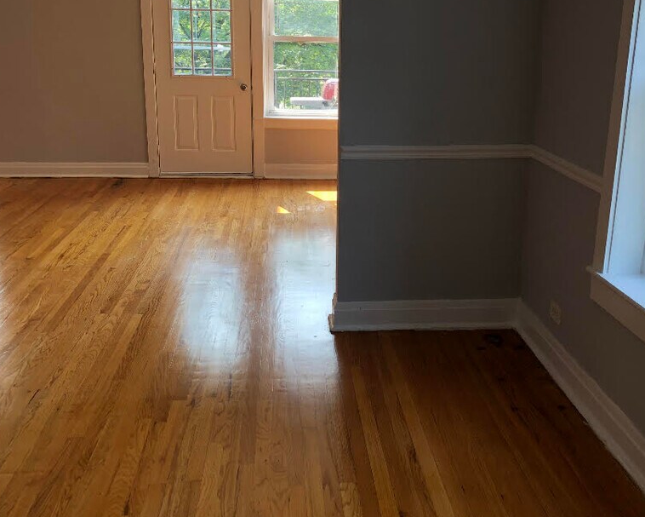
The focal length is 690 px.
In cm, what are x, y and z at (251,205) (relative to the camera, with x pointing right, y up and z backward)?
(-61, 46, -598)

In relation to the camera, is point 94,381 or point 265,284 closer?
point 94,381

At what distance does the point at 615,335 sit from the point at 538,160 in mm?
1011

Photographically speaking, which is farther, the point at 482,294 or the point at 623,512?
the point at 482,294

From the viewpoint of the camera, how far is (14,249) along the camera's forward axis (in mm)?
4748

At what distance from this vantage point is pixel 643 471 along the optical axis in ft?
7.50

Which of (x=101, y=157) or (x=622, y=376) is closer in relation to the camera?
(x=622, y=376)

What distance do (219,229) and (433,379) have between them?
2689 millimetres

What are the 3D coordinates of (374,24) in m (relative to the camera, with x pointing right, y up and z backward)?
(0.23, 1.04, -3.05)

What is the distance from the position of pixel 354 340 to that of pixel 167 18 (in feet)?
14.5

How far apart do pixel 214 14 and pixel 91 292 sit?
11.8ft

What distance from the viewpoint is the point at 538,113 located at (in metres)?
3.18

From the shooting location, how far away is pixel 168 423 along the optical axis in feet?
8.75

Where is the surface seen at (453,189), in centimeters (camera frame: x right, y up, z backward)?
(63, 33, -332)

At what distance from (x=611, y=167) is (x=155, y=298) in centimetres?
251

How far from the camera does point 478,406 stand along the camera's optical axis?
9.15 ft

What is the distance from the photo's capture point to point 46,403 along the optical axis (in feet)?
9.17

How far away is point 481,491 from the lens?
7.48ft

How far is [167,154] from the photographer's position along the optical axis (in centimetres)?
690

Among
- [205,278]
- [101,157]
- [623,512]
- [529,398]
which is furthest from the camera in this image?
[101,157]

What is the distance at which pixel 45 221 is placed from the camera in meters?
5.39

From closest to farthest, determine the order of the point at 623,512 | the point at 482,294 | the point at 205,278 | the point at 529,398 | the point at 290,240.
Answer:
the point at 623,512 < the point at 529,398 < the point at 482,294 < the point at 205,278 < the point at 290,240

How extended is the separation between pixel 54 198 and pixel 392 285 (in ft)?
12.5
